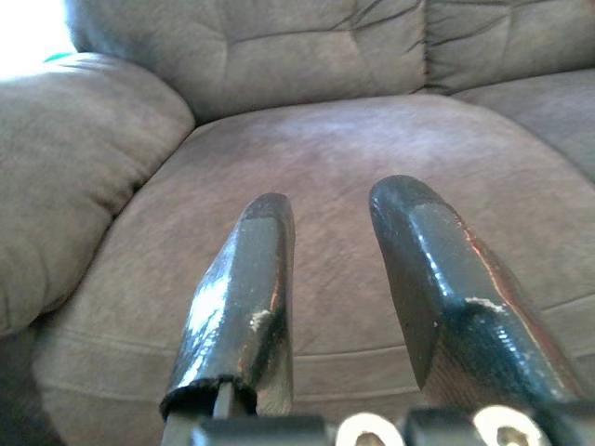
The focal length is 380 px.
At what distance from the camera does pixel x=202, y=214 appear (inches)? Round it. Depth: 14 in.
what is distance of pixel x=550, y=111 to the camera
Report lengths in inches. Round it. Around 20 in.
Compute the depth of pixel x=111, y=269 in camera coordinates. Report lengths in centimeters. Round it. Roughly 32 cm from the viewpoint.
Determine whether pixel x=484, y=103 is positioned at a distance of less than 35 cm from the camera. Nope.
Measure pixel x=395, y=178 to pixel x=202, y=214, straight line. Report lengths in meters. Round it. Roughly 0.28 m.
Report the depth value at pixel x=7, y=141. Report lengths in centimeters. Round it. 31 cm or so.
